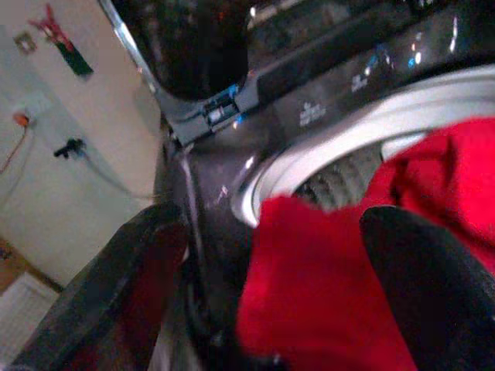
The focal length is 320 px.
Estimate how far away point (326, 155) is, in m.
0.506
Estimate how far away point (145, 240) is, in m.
0.073
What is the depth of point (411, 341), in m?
0.077
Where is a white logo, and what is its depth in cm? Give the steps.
Pixel: (312, 114)
Endpoints: (300, 114), (324, 114)
Span in the image = 324 - 300 = 24 px
Actual span: about 3.4 cm
Depth = focal length * actual span / span in the image = 320 * 3.4 / 24 = 45.3 cm
